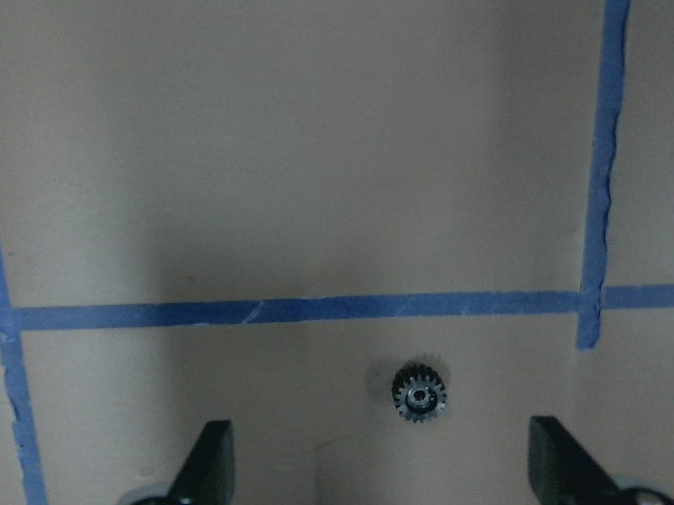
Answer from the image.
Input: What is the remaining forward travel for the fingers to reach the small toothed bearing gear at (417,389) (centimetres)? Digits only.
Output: 4
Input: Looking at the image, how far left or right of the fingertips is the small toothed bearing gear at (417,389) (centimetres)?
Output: right 2
